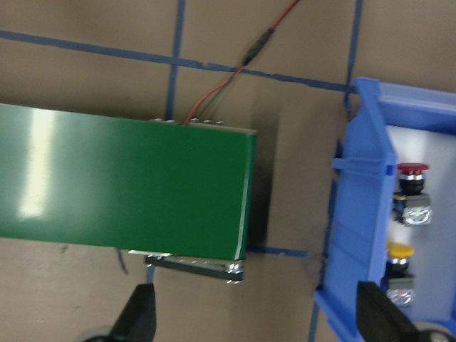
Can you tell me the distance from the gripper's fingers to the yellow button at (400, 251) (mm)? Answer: 332
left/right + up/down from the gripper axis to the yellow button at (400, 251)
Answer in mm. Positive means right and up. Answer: 203, -72
